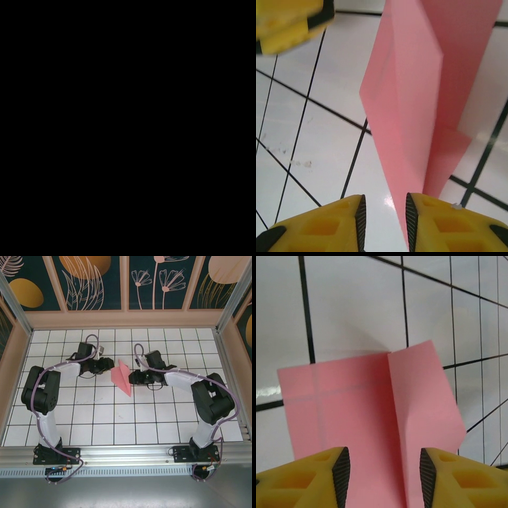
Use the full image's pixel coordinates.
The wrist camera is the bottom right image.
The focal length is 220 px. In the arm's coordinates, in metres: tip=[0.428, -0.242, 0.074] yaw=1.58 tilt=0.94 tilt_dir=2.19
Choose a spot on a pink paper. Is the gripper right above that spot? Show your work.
Pink paper: at (372, 410)
Going straight down, the gripper lands at: (311, 434)
Gap right in the picture ≈ 0.053 m
Gap up in the picture ≈ 0.010 m
Picture right, in the arm's axes = (cos(yaw), sin(yaw)) = (cos(1.58), sin(1.58)) = (-0.009, 1.000)
Picture up, in the arm's axes = (-sin(yaw), cos(yaw)) = (-1.000, -0.009)
Move = gap right × picture right + gap up × picture up = 0.053 × (-0.009, 1.000) + 0.010 × (-1.000, -0.009) = (-0.010, 0.053) m
Goal = tip + move = (0.428, -0.242) + (-0.010, 0.053) = (0.418, -0.189) m
Length of the move = √((-0.010)² + 0.053²) = 0.054 m
Lined up (within 0.02 m)? 0.054 ≥ 0.02, so no
